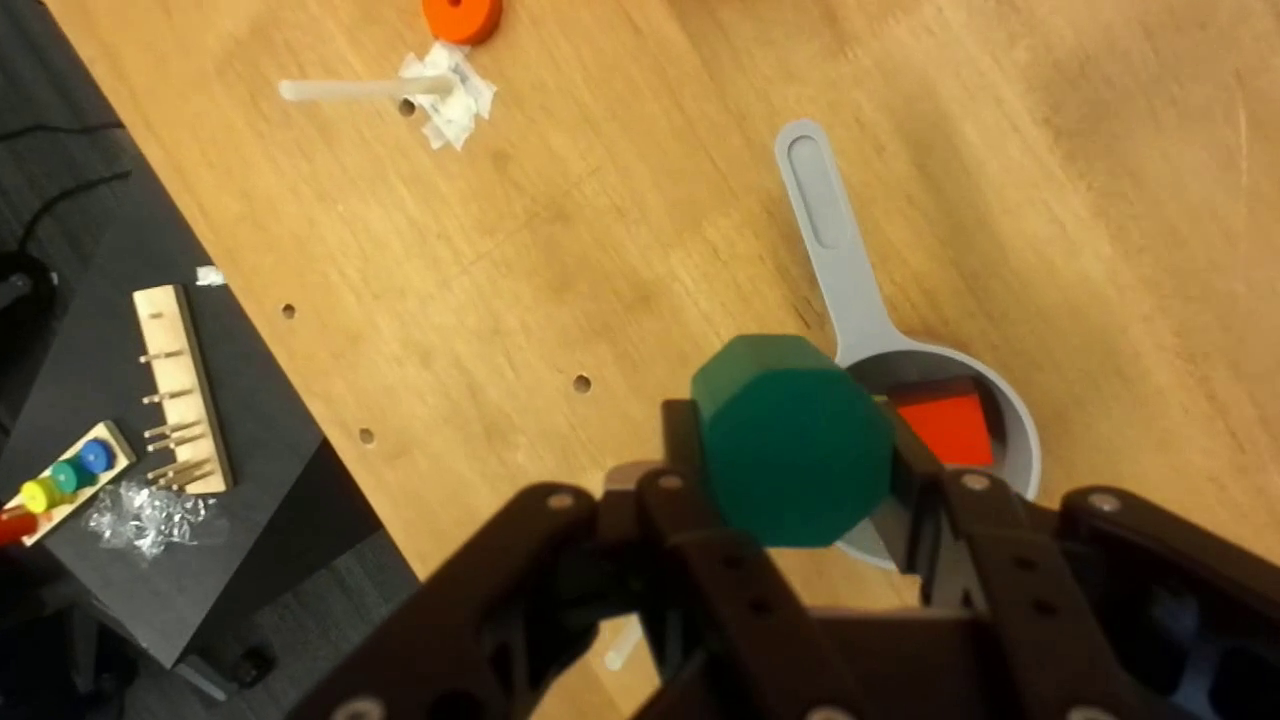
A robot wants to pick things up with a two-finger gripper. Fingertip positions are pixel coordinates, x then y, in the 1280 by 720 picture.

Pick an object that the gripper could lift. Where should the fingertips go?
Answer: [[332, 60], [380, 101]]

